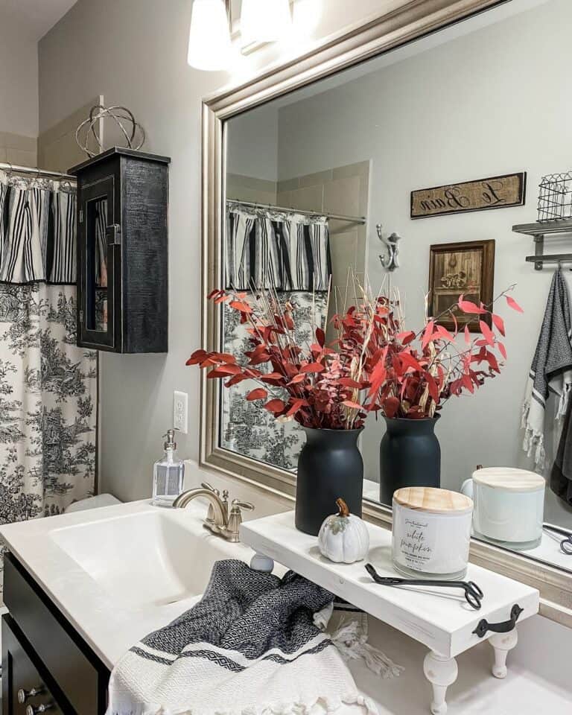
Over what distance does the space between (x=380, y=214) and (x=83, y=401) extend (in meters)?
1.51

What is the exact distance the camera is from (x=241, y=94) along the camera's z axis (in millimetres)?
1540

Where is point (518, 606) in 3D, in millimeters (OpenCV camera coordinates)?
(314, 337, 843)

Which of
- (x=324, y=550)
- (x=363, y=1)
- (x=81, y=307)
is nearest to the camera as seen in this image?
(x=324, y=550)

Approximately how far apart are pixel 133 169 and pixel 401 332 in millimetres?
1077

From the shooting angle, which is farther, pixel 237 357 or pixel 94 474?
pixel 94 474

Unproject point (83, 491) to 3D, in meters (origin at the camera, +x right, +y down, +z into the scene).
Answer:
(-0.75, 0.50, 2.32)

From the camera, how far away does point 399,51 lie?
1157 millimetres

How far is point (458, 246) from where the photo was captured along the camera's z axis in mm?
1070

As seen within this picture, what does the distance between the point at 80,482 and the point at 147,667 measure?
1560 mm

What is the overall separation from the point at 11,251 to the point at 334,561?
1.66 m

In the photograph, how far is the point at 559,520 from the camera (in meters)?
0.94

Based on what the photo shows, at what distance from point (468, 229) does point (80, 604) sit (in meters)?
0.94

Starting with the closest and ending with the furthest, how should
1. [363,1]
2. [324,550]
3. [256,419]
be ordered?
[324,550] < [363,1] < [256,419]

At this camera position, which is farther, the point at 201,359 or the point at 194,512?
the point at 194,512

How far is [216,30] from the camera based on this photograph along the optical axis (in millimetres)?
1511

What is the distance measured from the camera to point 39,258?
7.01 ft

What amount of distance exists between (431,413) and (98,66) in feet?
6.29

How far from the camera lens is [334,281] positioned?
131 centimetres

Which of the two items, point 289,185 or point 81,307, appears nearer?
point 289,185

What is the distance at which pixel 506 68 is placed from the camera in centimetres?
99

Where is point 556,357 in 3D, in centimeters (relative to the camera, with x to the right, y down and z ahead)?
(41, 0, 95)

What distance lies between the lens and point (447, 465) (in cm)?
109
